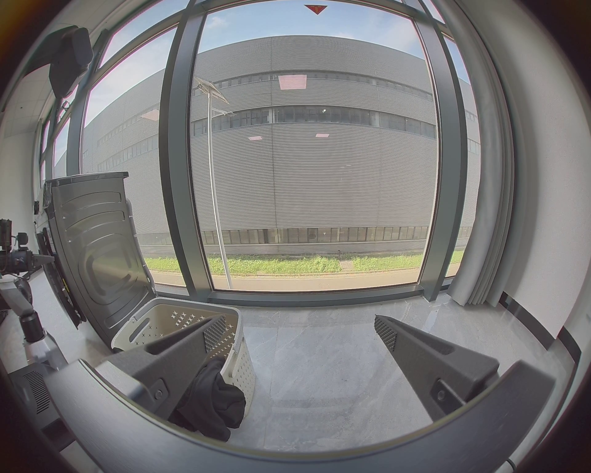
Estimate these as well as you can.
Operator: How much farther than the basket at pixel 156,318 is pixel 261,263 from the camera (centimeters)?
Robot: ~46.3cm
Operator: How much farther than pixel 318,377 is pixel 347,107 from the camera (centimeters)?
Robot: ~12.1cm
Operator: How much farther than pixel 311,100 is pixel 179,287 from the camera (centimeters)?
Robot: ~32.5cm
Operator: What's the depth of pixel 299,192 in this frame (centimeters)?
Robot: ~75.7cm
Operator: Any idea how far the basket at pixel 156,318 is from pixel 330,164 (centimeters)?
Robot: ~95.8cm
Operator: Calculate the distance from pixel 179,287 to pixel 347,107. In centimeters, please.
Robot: ~147.3cm
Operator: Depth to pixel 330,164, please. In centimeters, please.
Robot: ~71.4cm
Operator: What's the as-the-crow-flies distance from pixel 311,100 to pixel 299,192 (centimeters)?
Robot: ~45.7cm
